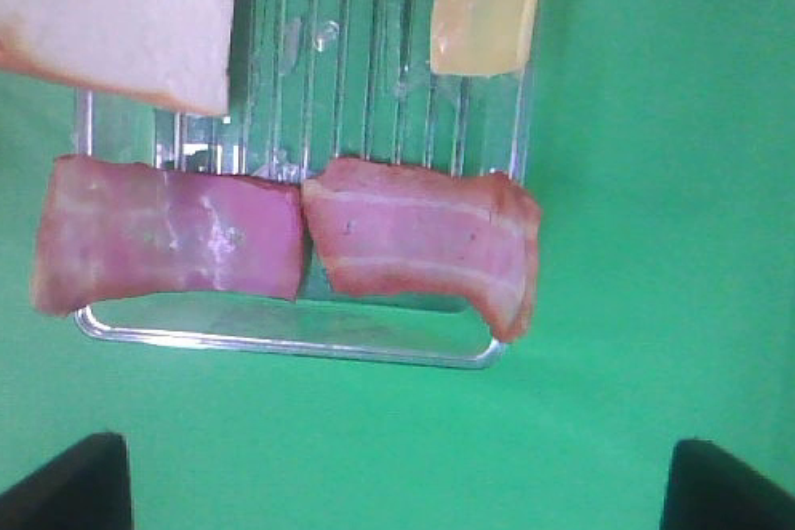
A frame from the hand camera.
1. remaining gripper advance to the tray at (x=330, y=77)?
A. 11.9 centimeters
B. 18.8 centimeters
B.
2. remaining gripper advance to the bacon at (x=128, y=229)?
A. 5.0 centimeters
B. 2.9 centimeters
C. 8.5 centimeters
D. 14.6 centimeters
D.
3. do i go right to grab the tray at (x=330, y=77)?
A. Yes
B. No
B.
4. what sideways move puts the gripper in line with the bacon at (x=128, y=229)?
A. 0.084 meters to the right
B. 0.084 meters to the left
B.
